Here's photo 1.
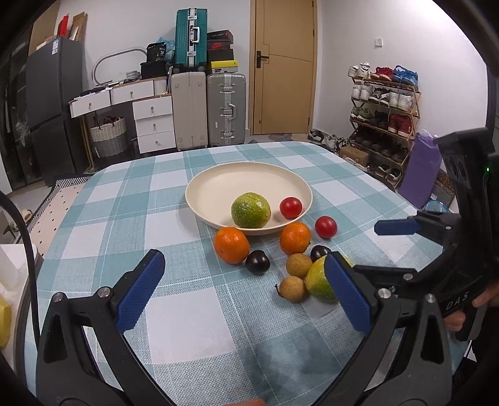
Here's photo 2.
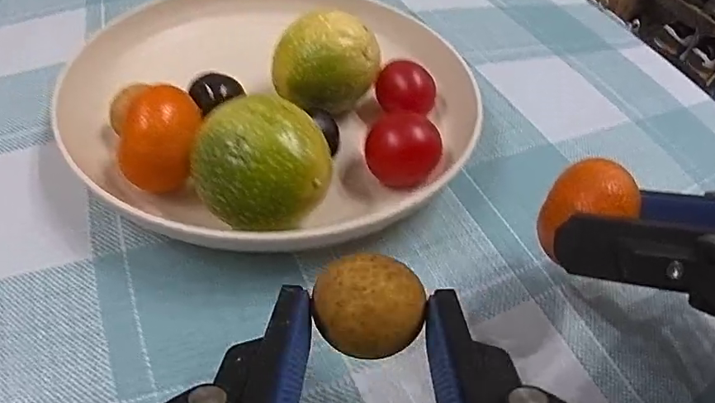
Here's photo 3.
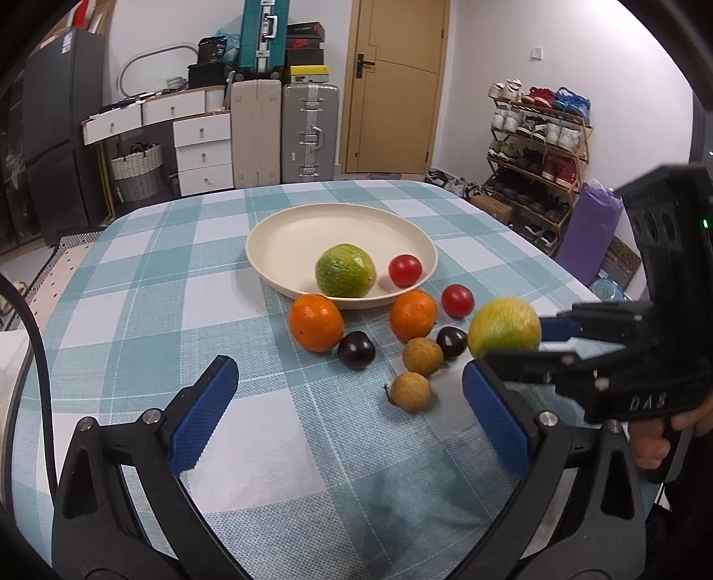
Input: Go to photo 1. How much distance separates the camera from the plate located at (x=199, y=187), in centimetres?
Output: 32.4 centimeters.
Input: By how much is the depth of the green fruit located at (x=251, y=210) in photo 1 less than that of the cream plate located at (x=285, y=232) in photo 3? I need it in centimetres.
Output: 9.9 centimeters.
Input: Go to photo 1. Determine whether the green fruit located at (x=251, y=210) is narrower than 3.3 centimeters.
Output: No.
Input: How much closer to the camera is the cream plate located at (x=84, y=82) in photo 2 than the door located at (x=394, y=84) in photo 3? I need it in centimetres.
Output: 167.0 centimeters.
